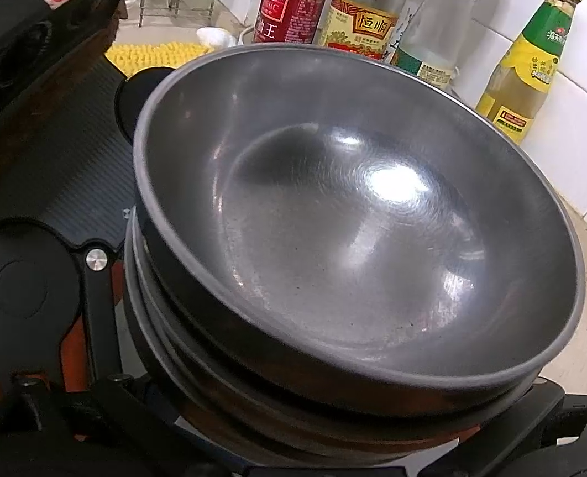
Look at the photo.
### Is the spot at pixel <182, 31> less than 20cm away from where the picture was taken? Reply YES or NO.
NO

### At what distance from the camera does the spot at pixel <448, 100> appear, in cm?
13.5

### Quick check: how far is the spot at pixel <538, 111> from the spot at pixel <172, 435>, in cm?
48.8

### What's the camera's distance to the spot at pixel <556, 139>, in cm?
40.9

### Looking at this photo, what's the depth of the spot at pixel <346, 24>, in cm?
33.2

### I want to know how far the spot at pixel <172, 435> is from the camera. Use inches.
2.6

